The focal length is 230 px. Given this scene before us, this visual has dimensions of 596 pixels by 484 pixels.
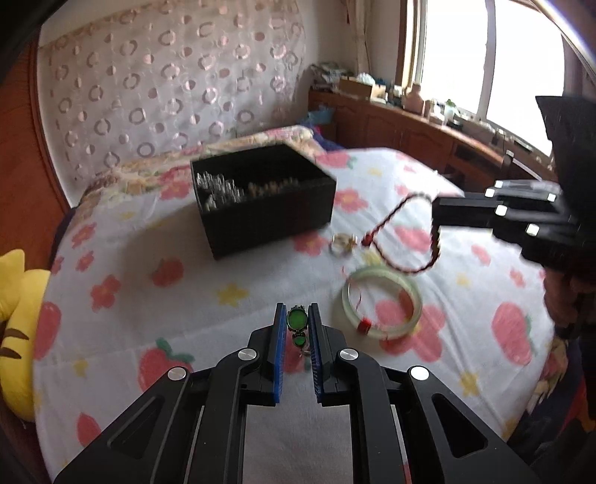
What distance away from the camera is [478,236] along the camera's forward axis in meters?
0.252

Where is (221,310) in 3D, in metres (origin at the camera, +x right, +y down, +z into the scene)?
(-0.060, 0.045, 0.170)

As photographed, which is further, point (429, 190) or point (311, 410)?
point (429, 190)

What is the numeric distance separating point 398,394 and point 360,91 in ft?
6.345

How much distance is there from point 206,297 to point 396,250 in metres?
0.189

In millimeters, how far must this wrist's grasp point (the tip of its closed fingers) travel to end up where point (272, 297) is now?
55

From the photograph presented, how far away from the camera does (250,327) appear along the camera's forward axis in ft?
0.530

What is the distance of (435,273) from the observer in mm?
202

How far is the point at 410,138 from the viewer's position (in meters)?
1.213

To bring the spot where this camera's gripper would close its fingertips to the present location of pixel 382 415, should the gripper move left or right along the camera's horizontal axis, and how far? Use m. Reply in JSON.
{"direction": "right", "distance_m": 0.023}

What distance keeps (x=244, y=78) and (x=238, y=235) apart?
201.1 centimetres

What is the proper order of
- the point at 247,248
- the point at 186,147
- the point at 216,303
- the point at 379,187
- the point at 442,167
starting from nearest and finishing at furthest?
the point at 216,303 → the point at 247,248 → the point at 379,187 → the point at 442,167 → the point at 186,147

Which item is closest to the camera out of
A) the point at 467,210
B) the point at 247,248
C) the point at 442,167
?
the point at 467,210

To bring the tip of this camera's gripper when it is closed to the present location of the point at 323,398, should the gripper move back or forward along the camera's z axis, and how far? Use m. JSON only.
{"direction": "back", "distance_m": 0.066}

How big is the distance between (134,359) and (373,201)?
315 millimetres

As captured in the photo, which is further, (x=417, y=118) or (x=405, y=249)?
(x=417, y=118)

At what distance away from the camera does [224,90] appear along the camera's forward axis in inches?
59.28

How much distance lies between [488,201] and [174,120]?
2069mm

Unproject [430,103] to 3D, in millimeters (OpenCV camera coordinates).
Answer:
(931, -1049, 1149)

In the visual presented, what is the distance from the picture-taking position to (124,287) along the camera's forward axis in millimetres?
176

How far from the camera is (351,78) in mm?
1437

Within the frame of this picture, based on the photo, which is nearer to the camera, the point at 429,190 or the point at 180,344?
the point at 180,344

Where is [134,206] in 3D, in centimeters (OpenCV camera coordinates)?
(-24.1, -6.9, 27.2)

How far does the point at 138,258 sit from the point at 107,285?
4.8cm

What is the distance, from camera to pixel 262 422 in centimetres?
11.3

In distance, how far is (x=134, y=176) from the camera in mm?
886

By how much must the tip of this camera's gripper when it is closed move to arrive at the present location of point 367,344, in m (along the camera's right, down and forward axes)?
(0.051, 0.032, 0.022)
